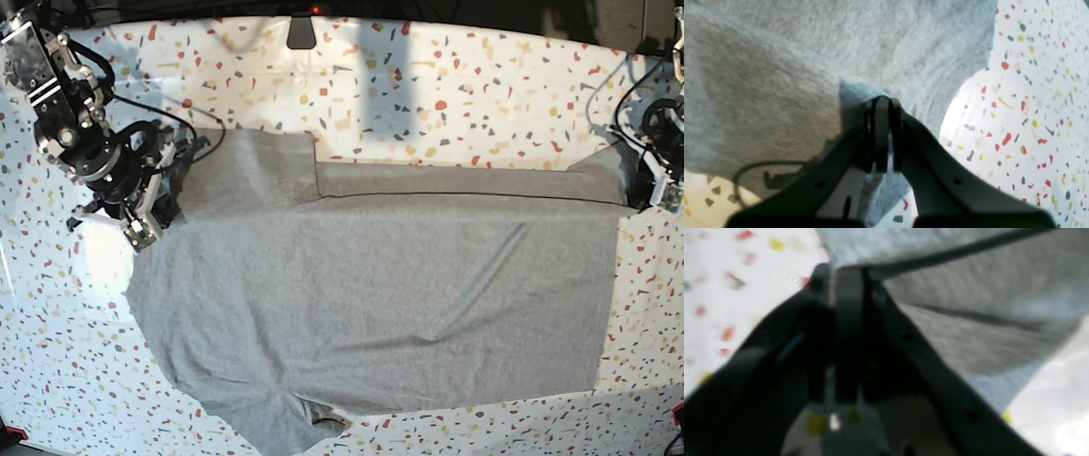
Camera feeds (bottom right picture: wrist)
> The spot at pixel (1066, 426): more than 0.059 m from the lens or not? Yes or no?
Yes
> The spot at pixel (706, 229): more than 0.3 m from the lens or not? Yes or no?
No
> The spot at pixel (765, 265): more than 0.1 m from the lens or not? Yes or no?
Yes
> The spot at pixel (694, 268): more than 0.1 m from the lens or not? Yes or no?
Yes
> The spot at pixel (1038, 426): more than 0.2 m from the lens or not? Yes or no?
No
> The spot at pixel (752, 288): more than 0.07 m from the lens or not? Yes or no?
Yes
